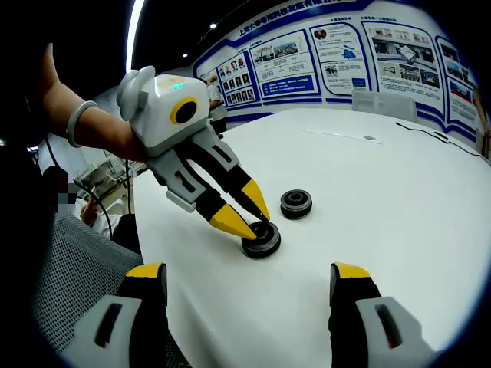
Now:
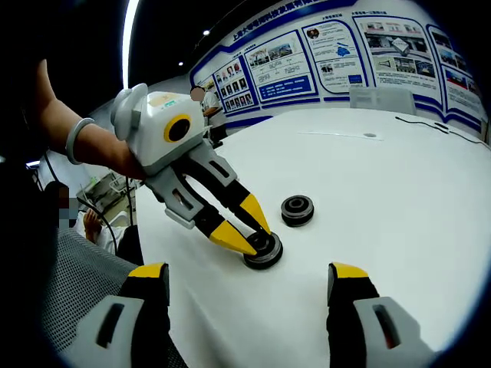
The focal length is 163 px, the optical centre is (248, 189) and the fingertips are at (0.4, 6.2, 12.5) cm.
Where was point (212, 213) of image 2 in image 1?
[213, 197]
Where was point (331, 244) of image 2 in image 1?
[329, 240]
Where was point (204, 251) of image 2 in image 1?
[201, 239]
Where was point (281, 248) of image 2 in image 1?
[279, 239]
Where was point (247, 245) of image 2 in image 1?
[248, 230]
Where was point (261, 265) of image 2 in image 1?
[259, 254]
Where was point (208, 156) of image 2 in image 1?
[211, 141]
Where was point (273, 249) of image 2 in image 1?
[272, 239]
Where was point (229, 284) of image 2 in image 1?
[226, 273]
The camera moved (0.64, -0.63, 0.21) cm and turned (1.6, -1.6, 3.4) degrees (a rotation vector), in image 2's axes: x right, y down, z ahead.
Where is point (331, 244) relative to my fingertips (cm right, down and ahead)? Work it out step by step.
In image 1: (329, 240)
Lens distortion: too large to triangulate
Estimated depth ≈ 15.4 cm
Right of the camera ≈ 9.0 cm
Down from the camera ≈ 6.0 cm
From the fingertips = (right, down, depth) − fingertips = (9.0, 6.0, 15.4) − (0.4, 6.2, 12.5) = (8.6, -0.2, 2.9) cm
Would closing now pinch that exact spot? no
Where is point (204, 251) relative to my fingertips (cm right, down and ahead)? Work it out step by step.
In image 1: (201, 239)
Lens distortion: small
Without the rotation = (201, 239) rotated by (-1.6, 1.6, -3.4) degrees = (209, 246)
Disparity in x = 209 − 204 = 5 px, too small to triangulate
Estimated depth ≈ 20.3 cm
Right of the camera ≈ -6.0 cm
Down from the camera ≈ 8.3 cm
From the fingertips = (right, down, depth) − fingertips = (-6.0, 8.3, 20.3) − (0.4, 6.2, 12.5) = (-6.4, 2.1, 7.8) cm
Would closing now pinch that exact spot? no
